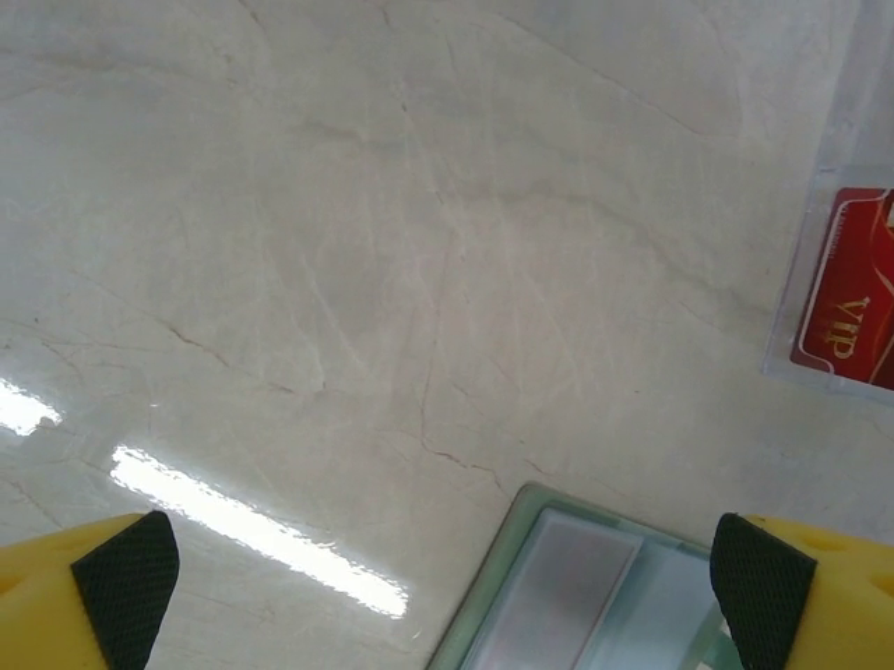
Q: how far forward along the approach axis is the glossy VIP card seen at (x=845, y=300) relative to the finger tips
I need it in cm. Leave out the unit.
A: 16.2
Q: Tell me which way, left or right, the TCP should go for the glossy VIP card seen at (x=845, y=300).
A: right
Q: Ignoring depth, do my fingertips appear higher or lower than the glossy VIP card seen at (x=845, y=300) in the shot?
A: lower
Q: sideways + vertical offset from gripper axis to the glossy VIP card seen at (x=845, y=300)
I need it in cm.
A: 18.6 to the right, 2.2 down
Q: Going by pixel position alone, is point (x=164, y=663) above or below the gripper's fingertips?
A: below
